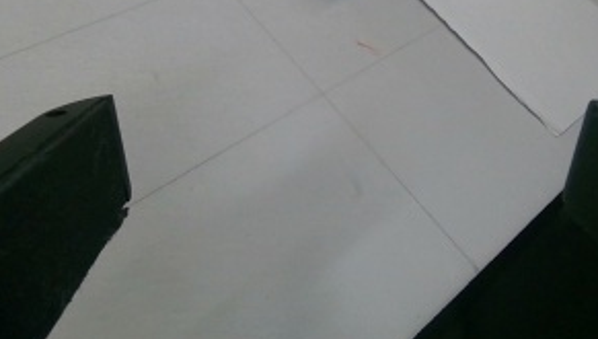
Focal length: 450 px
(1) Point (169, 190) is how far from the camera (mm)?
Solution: 184
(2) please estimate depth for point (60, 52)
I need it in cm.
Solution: 20.5
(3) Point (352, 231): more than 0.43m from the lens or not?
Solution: Nope.
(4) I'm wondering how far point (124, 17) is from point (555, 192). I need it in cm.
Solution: 22.8
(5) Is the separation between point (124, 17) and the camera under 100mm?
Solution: Nope.
